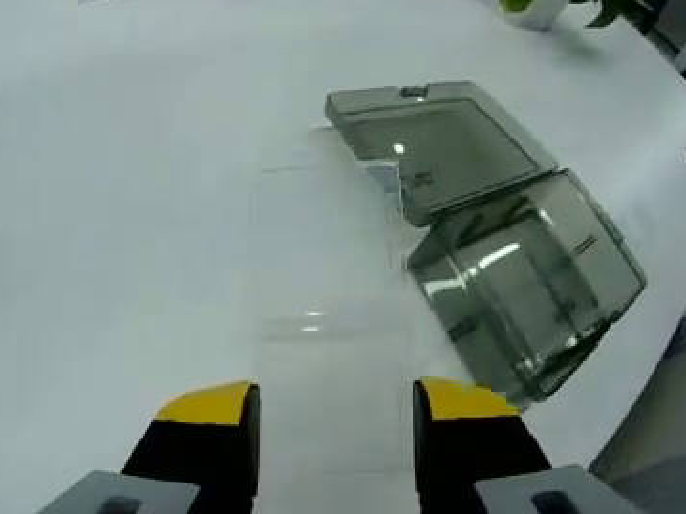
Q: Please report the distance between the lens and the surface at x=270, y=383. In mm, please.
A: Looks like 193 millimetres.
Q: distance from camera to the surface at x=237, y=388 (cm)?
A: 10.6 centimetres or so.
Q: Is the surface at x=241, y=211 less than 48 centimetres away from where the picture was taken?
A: yep
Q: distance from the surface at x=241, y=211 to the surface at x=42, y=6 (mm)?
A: Best guess: 350 millimetres.
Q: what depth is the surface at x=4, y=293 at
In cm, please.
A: Its depth is about 16.4 centimetres.
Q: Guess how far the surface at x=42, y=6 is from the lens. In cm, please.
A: 27.7 centimetres, roughly.
